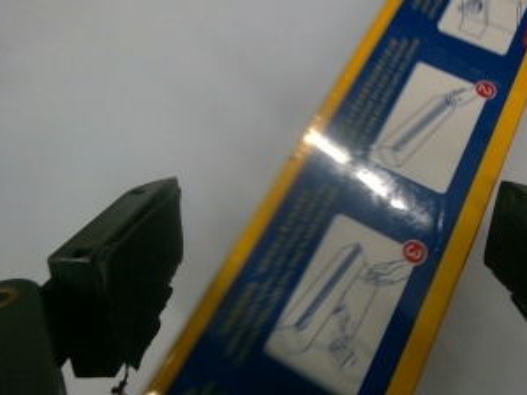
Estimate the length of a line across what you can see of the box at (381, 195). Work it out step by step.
Physical size ~ 5.2 cm
Endpoints: (298, 144), (469, 250)
Apparent size = sqrt((469 - 298)**2 + (250 - 144)**2) = 201 px
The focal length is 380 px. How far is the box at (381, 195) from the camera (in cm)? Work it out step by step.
Depth = focal length * physical size / apparent size = 380 * 5.2 / 201 = 9.8 cm
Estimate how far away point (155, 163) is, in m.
0.165
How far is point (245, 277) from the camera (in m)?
0.094
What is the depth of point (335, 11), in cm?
19.6
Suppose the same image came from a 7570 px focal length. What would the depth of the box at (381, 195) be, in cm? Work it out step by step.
Depth = focal length * physical size / apparent size = 7570 * 5.2 / 201 = 195.8 cm
